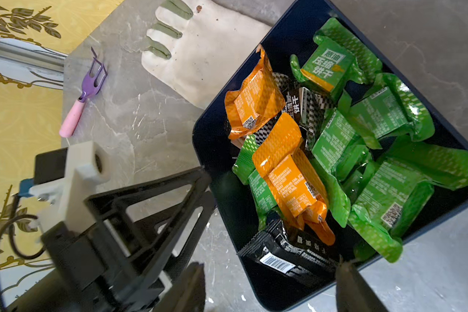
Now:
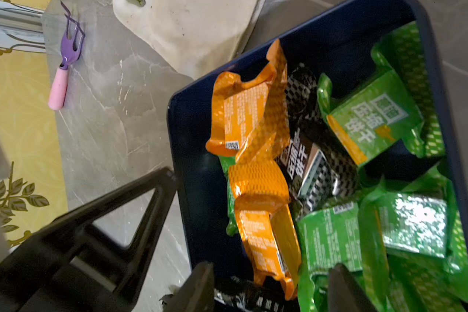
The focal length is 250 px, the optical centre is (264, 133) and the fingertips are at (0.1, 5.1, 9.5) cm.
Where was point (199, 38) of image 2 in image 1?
[215, 82]
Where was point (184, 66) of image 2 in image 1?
[202, 102]
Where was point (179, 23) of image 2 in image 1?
[199, 71]
